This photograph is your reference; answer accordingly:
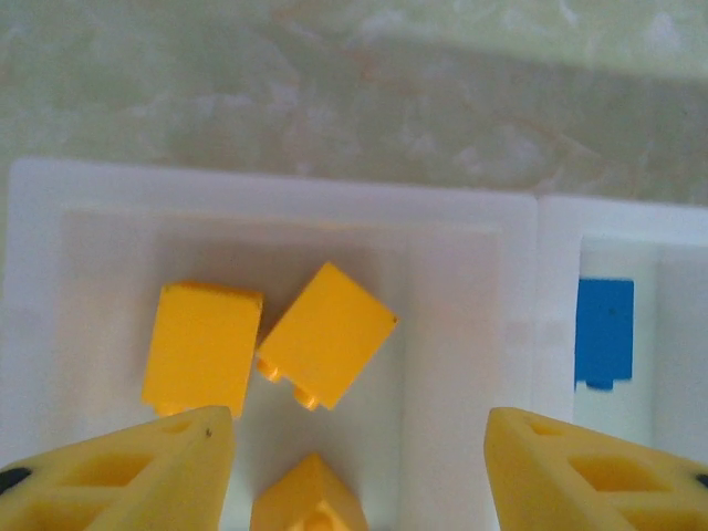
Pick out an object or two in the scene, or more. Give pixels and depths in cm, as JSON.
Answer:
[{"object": "yellow lego", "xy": [308, 500], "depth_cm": 14.4}]

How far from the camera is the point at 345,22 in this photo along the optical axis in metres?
0.181

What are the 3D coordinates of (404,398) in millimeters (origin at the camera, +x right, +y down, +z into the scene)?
(21, 56, 180)

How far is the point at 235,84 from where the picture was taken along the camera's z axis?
17.3cm

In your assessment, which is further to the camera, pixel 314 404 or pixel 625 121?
pixel 625 121

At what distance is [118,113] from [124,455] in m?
0.141

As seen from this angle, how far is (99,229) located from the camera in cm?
10.3

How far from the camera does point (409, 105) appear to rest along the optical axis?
0.185 meters

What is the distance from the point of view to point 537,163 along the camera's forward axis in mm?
195

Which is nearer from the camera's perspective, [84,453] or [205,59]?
[84,453]

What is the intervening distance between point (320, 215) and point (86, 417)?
77 millimetres

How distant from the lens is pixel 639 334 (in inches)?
7.84

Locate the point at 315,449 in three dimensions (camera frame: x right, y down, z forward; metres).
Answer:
(-0.016, 0.075, 0.176)

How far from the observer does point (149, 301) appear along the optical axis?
15.6cm

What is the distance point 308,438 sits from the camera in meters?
0.175

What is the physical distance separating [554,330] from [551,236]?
0.024 metres

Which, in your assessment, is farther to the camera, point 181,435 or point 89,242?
point 89,242
